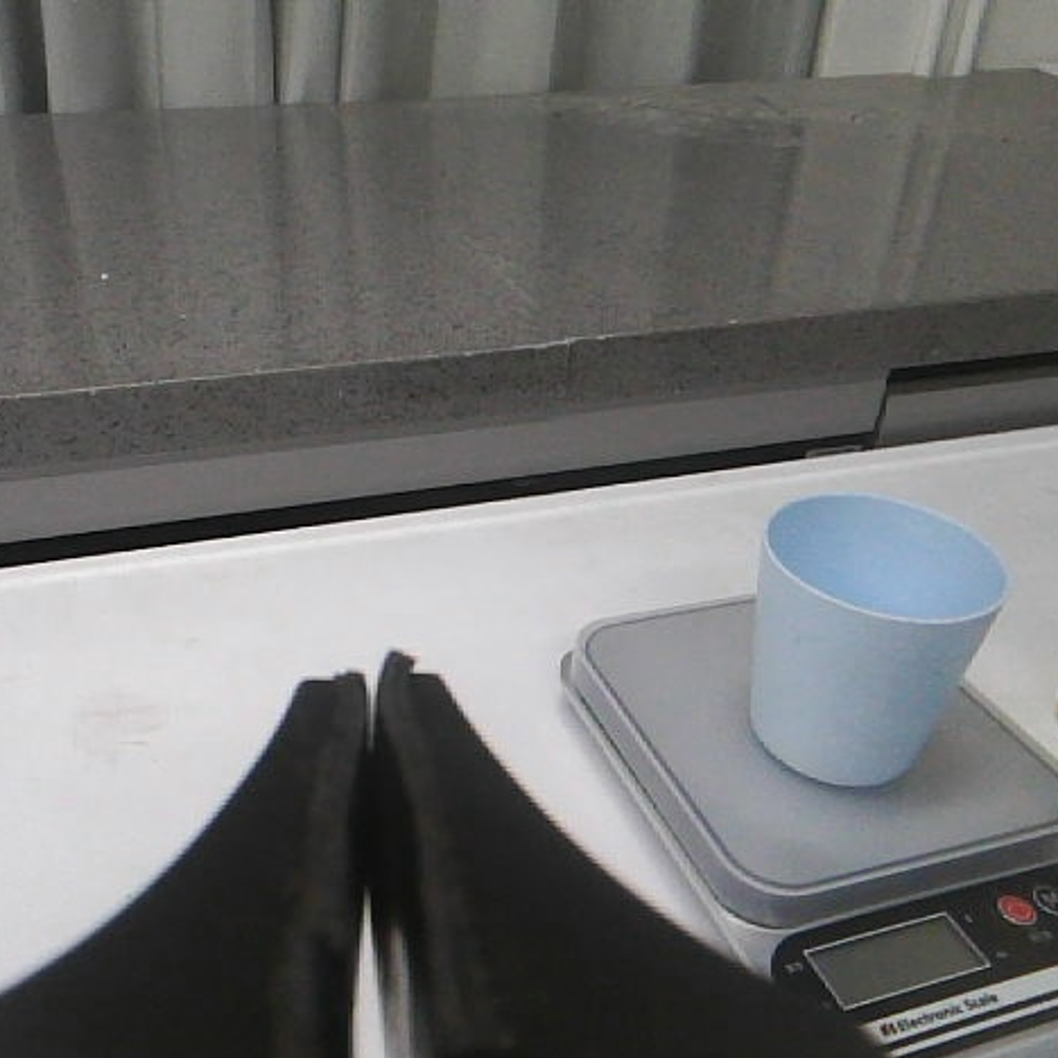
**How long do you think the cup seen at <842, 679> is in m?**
0.101 m

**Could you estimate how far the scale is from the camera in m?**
0.368 m

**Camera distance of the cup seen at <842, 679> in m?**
0.361 m

